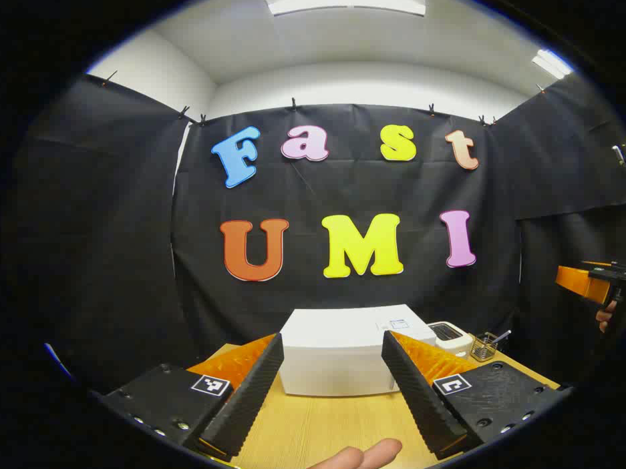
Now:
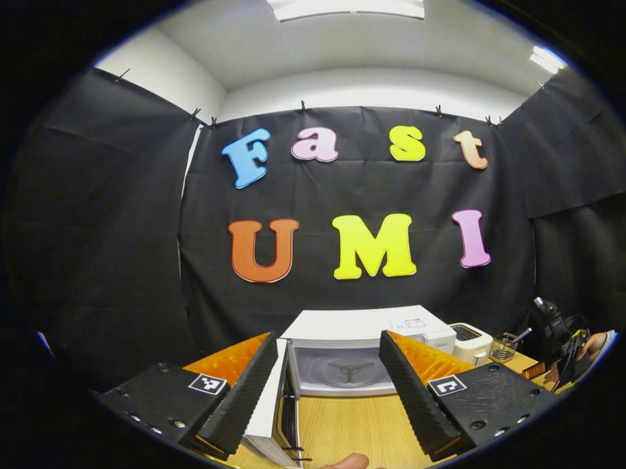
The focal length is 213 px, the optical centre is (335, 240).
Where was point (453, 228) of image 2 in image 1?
[440, 228]
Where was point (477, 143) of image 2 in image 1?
[468, 143]
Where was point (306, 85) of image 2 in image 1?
[298, 79]
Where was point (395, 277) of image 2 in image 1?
[383, 275]
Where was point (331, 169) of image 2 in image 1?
[321, 168]
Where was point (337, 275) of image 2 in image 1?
[326, 273]
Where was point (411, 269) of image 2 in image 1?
[398, 268]
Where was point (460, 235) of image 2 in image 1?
[447, 235]
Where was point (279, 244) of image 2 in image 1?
[270, 244]
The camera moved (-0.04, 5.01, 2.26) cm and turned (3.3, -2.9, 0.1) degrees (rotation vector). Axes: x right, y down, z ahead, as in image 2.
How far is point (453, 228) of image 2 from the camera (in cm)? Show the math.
Same point in image 1: (440, 228)
Lens distortion: too large to triangulate
Depth ≈ 81.2 cm
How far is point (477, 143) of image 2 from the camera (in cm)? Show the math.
Same point in image 1: (468, 143)
Lens distortion: too large to triangulate
Depth ≈ 89.8 cm
